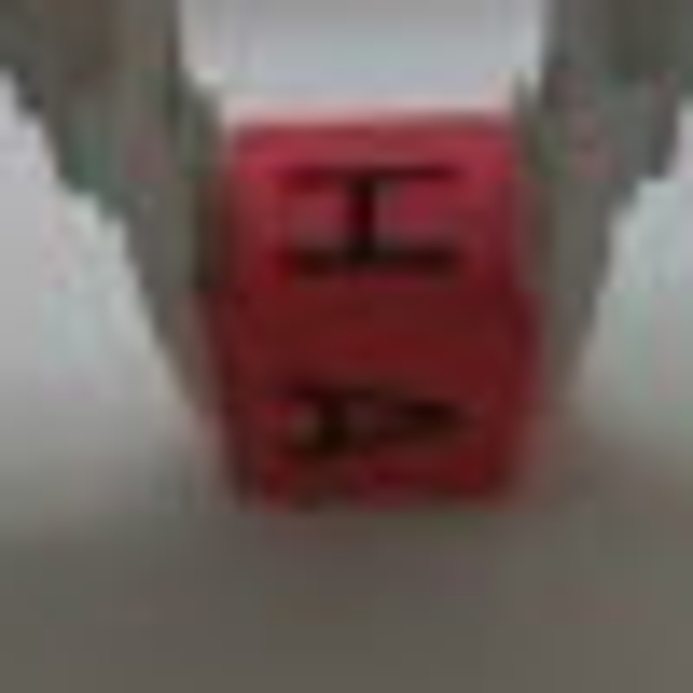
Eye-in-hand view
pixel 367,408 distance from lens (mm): 175
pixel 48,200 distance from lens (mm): 213
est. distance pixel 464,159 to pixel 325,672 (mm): 61
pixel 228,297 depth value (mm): 163
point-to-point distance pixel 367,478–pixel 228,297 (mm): 31
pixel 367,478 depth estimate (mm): 178
